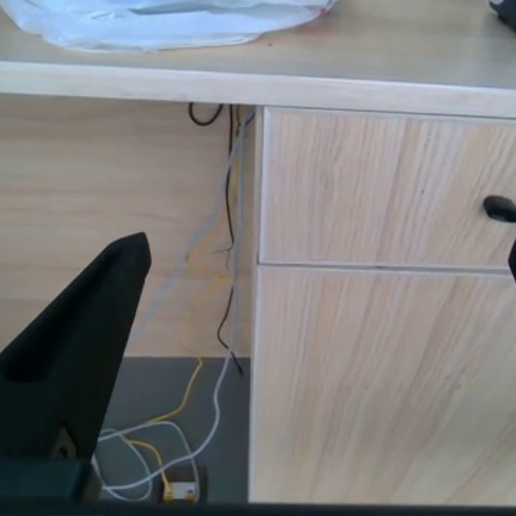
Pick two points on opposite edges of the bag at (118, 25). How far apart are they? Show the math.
True span ≈ 16.6 cm
Endpoints: (17, 25), (298, 25)
Apparent span = 298 − 17 = 281 px
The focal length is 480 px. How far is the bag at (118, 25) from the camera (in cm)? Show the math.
Distance from the camera = focal length × true span / apparent span = 480 × 16.6 / 281 = 28.4 cm
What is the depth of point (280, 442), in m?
0.572
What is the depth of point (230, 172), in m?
0.881
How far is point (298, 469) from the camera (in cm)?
62.9
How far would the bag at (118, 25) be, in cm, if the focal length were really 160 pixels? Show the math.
Distance from the camera = focal length × true span / apparent span = 160 × 16.6 / 281 = 9.5 cm
